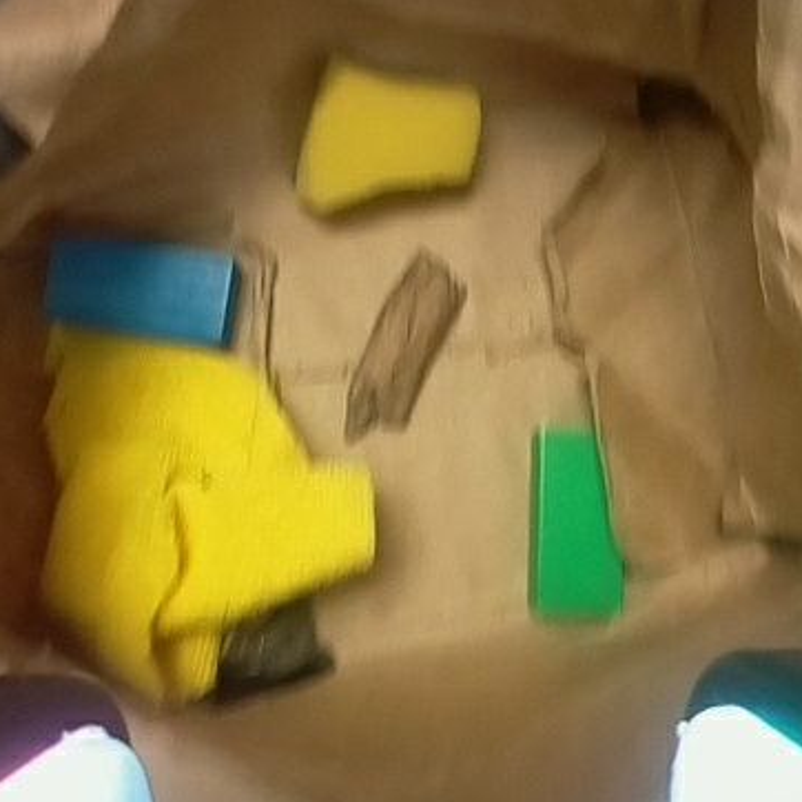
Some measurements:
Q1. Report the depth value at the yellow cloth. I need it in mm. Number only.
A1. 221

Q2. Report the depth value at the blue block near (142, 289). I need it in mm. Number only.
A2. 243

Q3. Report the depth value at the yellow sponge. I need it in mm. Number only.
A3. 230

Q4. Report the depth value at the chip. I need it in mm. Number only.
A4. 250

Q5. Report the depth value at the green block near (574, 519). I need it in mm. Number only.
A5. 243

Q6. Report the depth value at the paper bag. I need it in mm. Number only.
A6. 156

